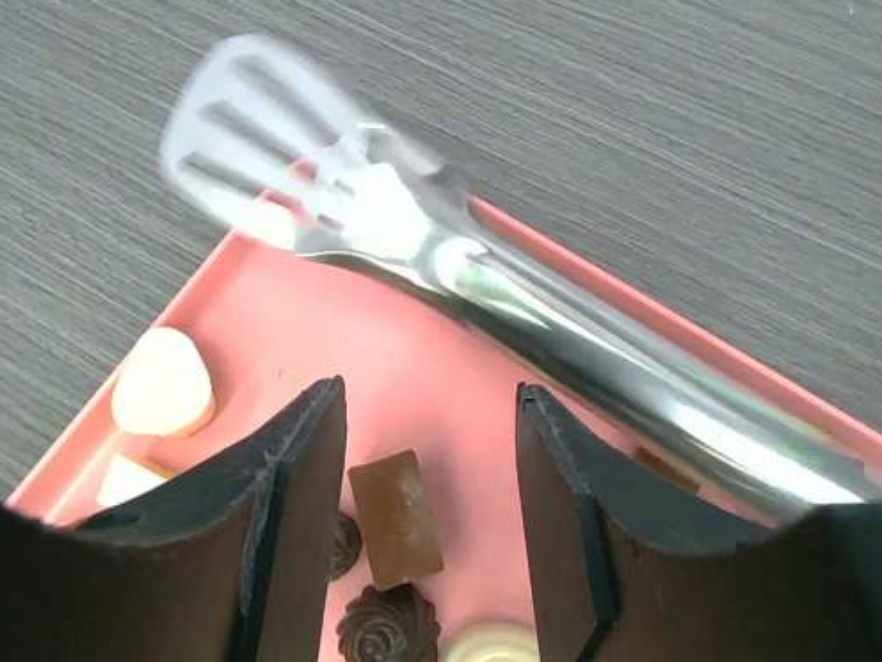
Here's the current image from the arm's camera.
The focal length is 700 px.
Would taping a card over the right half of the image leave the tray @ (278,321) mostly uncovered? Return JSON.
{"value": "yes"}

Swinging the camera left or right: which one points it more away from the tray @ (278,321)? Return JSON.
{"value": "right"}

